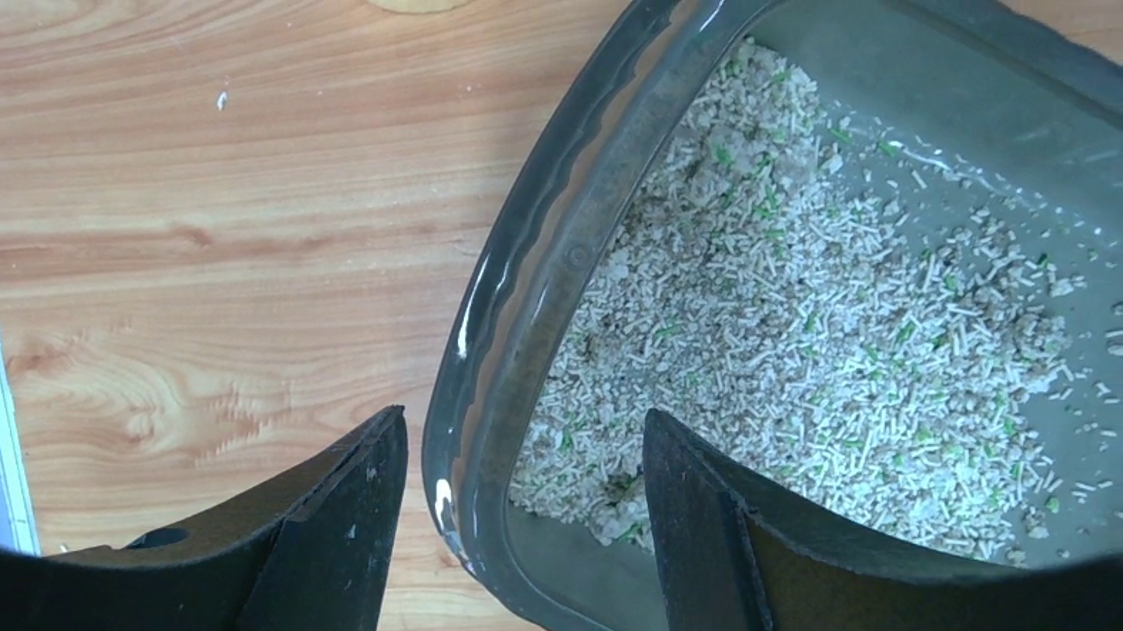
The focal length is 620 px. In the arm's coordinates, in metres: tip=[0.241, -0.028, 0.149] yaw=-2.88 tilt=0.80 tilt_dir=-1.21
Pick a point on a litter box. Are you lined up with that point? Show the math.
Litter box: pixel (1003, 97)
Spot straight below the gripper: (531, 401)
Offset right in the picture ≈ 0.145 m
Offset up in the picture ≈ 0.095 m
Picture right, in the arm's axes = (cos(yaw), sin(yaw)) = (cos(-2.88), sin(-2.88)) = (-0.966, -0.259)
Picture up, in the arm's axes = (-sin(yaw), cos(yaw)) = (0.259, -0.966)
Move = offset right * picture right + offset up * picture up = 0.145 * (-0.966, -0.259) + 0.095 * (0.259, -0.966) = (-0.115, -0.129) m
Goal = tip + move = (0.241, -0.028) + (-0.115, -0.129) = (0.126, -0.157) m
Distance to move = sqrt((-0.115)^2 + (-0.129)^2) = 0.173 m
Lined up (within 0.02 m)? 0.173 >= 0.02, so no
